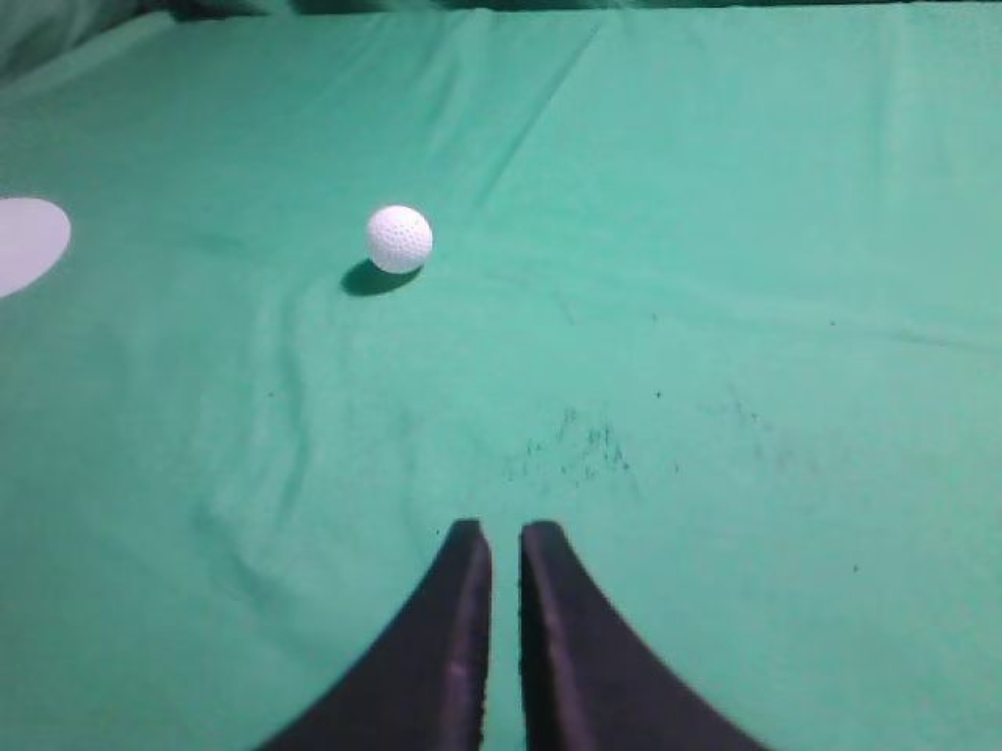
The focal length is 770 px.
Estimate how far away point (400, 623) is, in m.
0.085
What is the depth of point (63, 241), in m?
0.586
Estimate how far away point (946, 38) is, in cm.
54.8
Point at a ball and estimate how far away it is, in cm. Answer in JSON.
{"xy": [398, 227], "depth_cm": 45.1}
